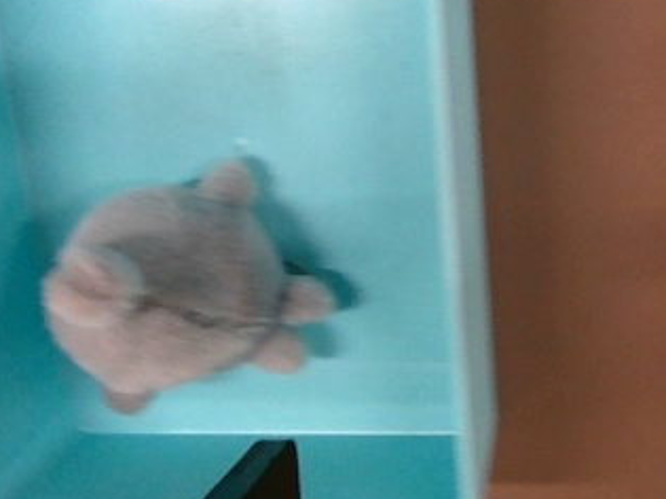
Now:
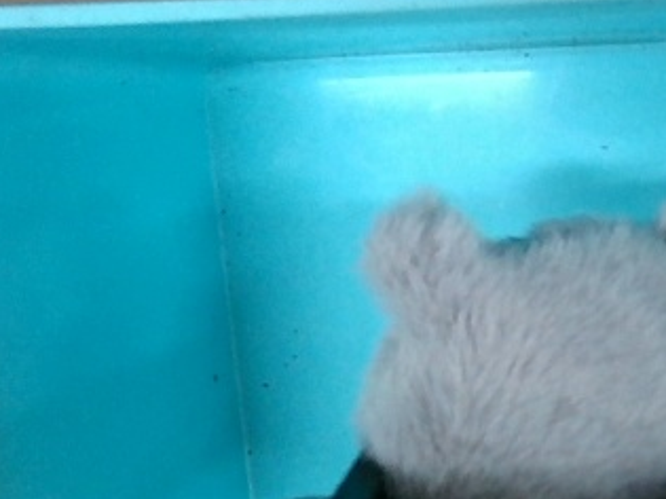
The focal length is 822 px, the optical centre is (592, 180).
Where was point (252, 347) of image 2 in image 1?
out of view
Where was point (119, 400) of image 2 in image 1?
out of view
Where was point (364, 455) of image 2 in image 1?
on the gripper
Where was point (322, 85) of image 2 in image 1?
out of view
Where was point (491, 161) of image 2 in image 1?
out of view
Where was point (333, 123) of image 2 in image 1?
out of view
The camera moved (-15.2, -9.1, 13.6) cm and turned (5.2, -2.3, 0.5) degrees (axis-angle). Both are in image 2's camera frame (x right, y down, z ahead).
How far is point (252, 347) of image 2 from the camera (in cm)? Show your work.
In image 1: out of view, so can't triangulate
Estimated depth ≈ 25.1 cm
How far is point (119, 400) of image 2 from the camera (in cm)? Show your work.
In image 1: out of view, so can't triangulate
Estimated depth ≈ 20.3 cm
